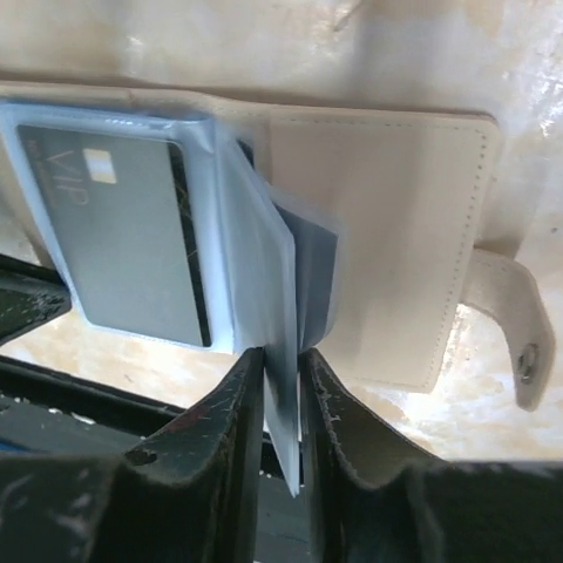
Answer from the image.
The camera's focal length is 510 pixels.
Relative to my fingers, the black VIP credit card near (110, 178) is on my left.
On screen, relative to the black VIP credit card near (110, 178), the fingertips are lower.
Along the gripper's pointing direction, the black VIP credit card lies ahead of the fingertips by 4.3 cm.
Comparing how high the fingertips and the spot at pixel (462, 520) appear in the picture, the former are higher.
